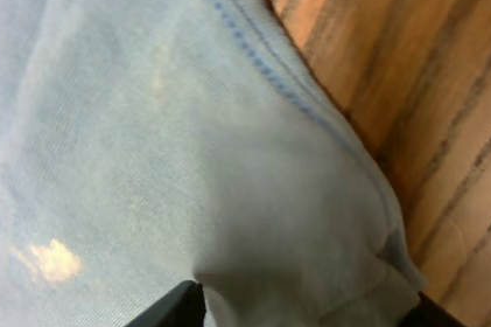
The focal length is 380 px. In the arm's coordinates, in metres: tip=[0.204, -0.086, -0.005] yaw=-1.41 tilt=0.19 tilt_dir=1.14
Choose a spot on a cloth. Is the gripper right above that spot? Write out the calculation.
Cloth: at (149, 162)
Where the gripper would land: (296, 292)
Gap right in the picture ≈ -0.038 m
Gap up in the picture ≈ 0.033 m
Picture right, in the arm's axes = (cos(yaw), sin(yaw)) = (cos(-1.41), sin(-1.41)) = (0.160, -0.987)
Picture up, in the arm's axes = (-sin(yaw), cos(yaw)) = (0.987, 0.160)
Move = gap right × picture right + gap up × picture up = -0.038 × (0.160, -0.987) + 0.033 × (0.987, 0.160) = (0.026, 0.043) m
Target = tip + move = (0.204, -0.086) + (0.026, 0.043) = (0.230, -0.043) m
Length of the move = √(0.026² + 0.043²) = 0.050 m
Lined up (within 0.02 m)? 0.050 ≥ 0.02, so no
